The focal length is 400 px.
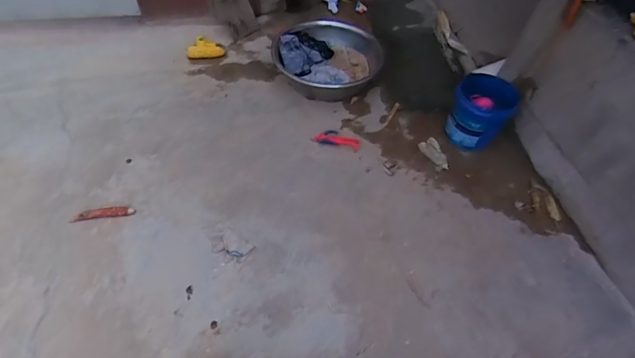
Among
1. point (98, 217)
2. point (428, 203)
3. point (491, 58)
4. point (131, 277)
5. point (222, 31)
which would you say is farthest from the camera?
point (222, 31)

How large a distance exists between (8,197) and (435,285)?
69.25 inches

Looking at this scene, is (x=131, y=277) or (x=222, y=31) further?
(x=222, y=31)

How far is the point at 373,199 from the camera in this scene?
5.632 feet

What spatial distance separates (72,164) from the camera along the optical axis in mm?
1757

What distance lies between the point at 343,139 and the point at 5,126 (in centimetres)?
163.0

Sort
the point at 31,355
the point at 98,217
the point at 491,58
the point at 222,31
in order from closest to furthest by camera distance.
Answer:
the point at 31,355, the point at 98,217, the point at 491,58, the point at 222,31

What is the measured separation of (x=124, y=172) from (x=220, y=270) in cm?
69.2

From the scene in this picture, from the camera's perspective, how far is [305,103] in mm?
2122

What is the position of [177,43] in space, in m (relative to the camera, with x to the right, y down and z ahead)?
(-0.853, -0.822, 2.457)

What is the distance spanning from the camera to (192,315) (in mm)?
1360

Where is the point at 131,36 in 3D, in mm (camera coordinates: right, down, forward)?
(-1149, -881, 2494)

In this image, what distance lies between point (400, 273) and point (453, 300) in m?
0.216

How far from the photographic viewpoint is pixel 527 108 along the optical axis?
6.529 ft

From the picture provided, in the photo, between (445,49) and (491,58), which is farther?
(445,49)

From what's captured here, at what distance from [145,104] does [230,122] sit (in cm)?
48.7

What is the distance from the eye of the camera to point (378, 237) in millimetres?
1609

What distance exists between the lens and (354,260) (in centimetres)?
152.5

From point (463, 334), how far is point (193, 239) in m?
1.041

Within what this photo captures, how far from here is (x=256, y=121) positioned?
201.4 cm

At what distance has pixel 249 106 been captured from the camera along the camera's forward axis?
2.082m

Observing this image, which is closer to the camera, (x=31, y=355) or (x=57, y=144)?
(x=31, y=355)

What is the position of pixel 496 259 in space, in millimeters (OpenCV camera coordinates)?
(728, 326, 1640)
